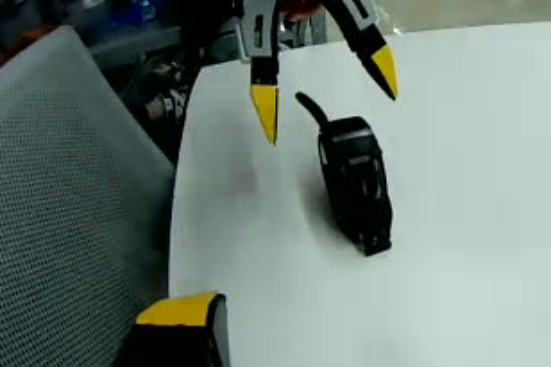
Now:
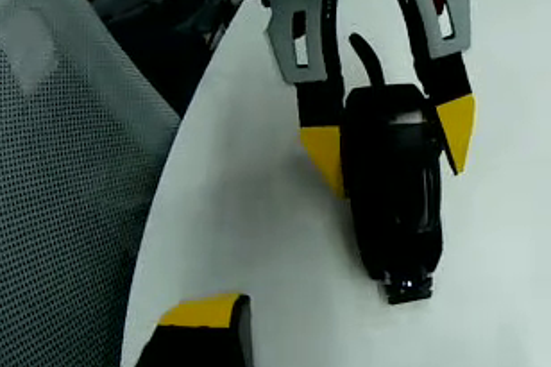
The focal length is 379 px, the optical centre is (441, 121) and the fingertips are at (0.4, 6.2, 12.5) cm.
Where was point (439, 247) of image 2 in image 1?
[390, 214]
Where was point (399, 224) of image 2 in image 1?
[366, 194]
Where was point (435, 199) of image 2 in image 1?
[383, 182]
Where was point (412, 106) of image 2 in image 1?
[359, 126]
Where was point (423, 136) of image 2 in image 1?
[370, 143]
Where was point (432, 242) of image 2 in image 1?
[385, 208]
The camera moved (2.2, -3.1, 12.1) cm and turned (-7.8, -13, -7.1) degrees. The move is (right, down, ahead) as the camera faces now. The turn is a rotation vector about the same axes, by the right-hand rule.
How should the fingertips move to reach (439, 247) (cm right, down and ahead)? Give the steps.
In image 1: (390, 214)
Lens distortion: small
Without the rotation = (390, 214) rotated by (7.8, 13, 7.1) degrees = (469, 159)
Shift in y = 159 - 247 = -88 px
Pixels from centre = 159 - 121 = 38 px
Depth = (focal length · move down - pixels from centre · move ahead) / shift = (379 · (-3.1) - 38 · 12.1) / (-88) = (-1174.9 - 459.8) / (-88) = -1634.7 / (-88) = 18.6 cm
Right of the camera ≈ -0.1 cm
Down from the camera ≈ 6.4 cm
From the fingertips = (right, down, depth) - fingertips = (-0.1, 6.4, 18.6) - (0.4, 6.2, 12.5) = (-0.5, 0.2, 6.1) cm
Between the fingers? no
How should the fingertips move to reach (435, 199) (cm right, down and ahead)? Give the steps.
In image 1: (383, 182)
Lens distortion: small
Without the rotation = (383, 182) rotated by (7.8, 13, 7.1) degrees = (466, 127)
Shift in y = 127 - 199 = -72 px
Pixels from centre = 127 - 121 = 6 px
Depth = (focal length · move down - pixels from centre · move ahead) / shift = (379 · (-3.1) - 6 · 12.1) / (-72) = (-1174.9 - 72.6) / (-72) = -1247.5 / (-72) = 17.3 cm
Right of the camera = (x - centre x) · depth / focal length = (435 - 441) · 17.3 / 379 = -0.3 cm
Down from the camera = (y - centre y) · depth / focal length = (199 - 121) · 17.3 / 379 = 3.6 cm
From the fingertips = (right, down, depth) - fingertips = (-0.3, 3.6, 17.3) - (0.4, 6.2, 12.5) = (-0.7, -2.6, 4.8) cm
Between the fingers? no
